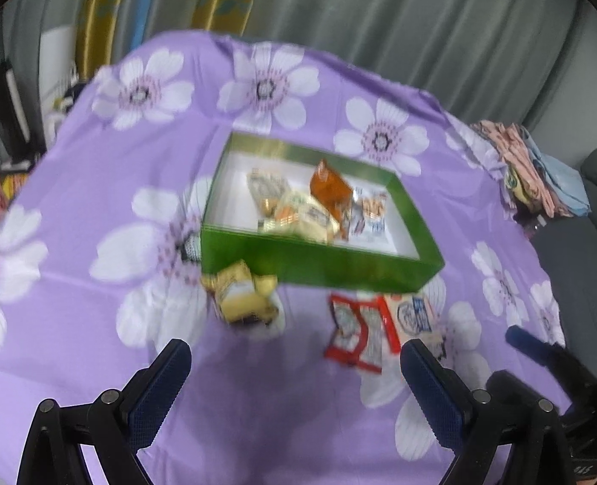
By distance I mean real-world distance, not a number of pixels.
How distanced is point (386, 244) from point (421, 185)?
0.291m

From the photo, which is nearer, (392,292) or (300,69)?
(392,292)

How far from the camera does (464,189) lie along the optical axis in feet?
1.903

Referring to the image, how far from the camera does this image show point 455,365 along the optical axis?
25.9 cm

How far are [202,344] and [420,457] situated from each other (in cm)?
23.9

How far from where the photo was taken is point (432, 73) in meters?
0.867

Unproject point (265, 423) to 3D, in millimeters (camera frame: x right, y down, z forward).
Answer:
(-26, 143, 171)

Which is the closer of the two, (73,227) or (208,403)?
(208,403)

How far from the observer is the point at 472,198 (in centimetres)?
58.6

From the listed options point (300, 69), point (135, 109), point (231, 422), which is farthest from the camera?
point (300, 69)

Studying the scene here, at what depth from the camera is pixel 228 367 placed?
19.8 cm

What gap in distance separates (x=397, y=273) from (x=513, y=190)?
0.669 metres

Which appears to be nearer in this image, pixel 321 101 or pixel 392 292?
pixel 392 292

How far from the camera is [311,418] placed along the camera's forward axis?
0.604ft

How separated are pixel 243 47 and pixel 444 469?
2.428ft

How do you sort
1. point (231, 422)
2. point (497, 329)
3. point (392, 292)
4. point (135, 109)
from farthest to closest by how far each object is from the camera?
point (135, 109), point (497, 329), point (392, 292), point (231, 422)

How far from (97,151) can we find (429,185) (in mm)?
706

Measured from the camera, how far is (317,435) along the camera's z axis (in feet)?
0.568

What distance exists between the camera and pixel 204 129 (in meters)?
0.462

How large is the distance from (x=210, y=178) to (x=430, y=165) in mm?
527

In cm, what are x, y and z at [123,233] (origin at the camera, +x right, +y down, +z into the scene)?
(-19.9, -1.5, 25.2)

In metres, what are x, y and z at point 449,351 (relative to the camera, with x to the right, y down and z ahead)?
(0.194, 0.134, 0.274)

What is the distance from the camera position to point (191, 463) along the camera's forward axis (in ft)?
0.419
